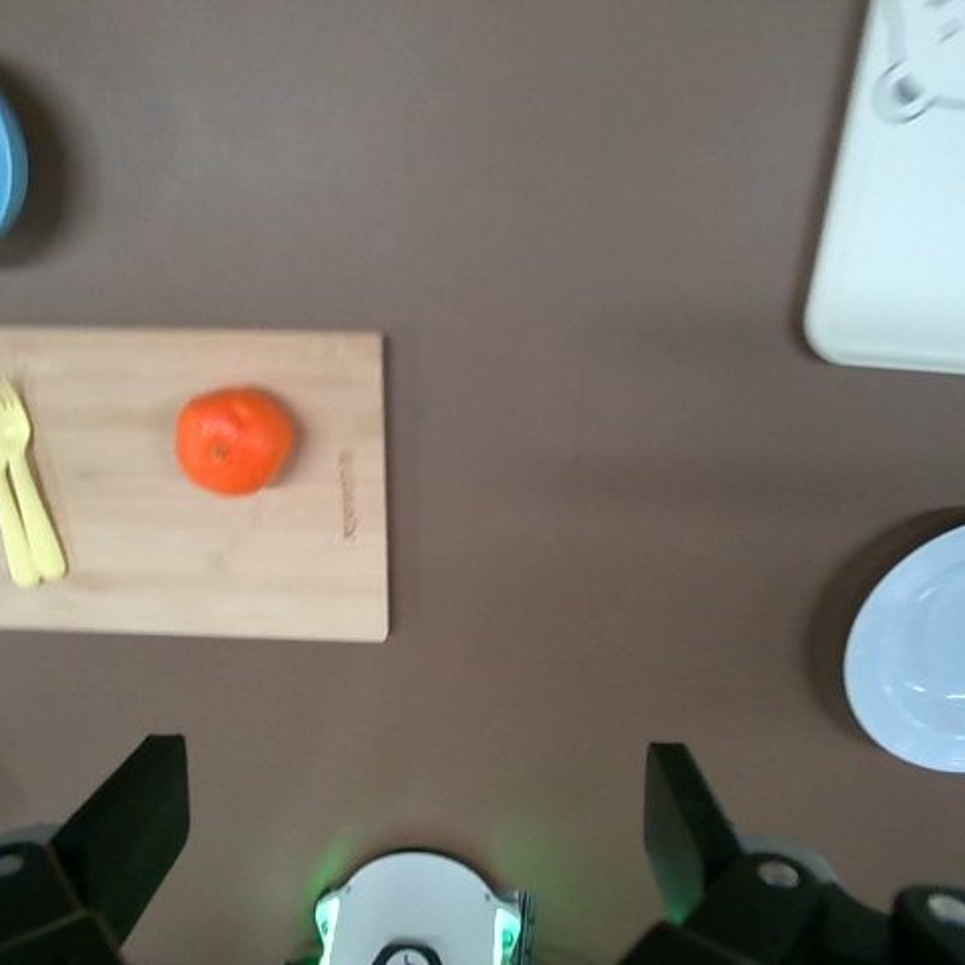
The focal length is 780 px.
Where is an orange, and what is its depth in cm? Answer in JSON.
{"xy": [234, 433], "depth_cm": 50.5}
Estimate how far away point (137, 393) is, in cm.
55.5
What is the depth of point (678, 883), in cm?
12.6
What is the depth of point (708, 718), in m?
0.643
